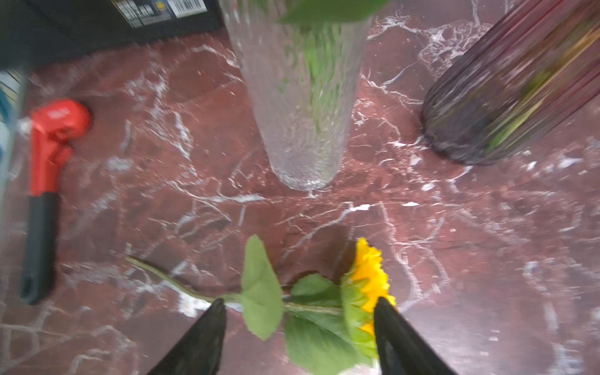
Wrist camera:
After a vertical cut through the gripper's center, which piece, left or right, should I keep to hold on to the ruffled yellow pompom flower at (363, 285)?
right

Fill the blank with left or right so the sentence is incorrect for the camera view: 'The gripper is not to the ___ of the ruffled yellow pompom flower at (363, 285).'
left

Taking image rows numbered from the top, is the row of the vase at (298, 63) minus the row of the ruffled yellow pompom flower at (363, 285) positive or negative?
negative

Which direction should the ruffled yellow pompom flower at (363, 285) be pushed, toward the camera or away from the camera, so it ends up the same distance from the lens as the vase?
toward the camera

